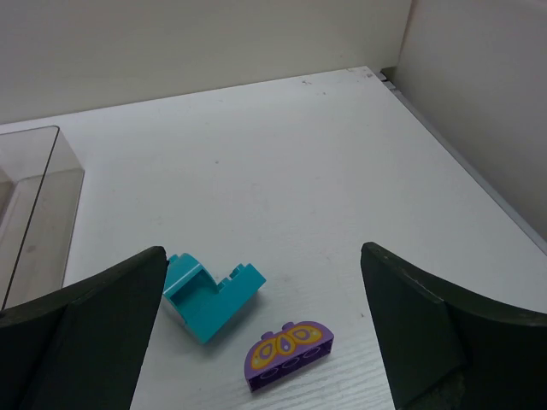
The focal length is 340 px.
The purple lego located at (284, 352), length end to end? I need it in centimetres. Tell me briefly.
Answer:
Maybe 6.0 cm.
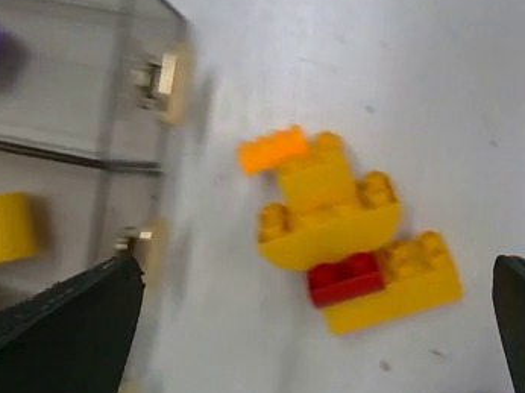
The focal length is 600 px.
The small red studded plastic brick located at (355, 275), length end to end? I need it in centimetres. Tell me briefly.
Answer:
Maybe 3.1 cm.
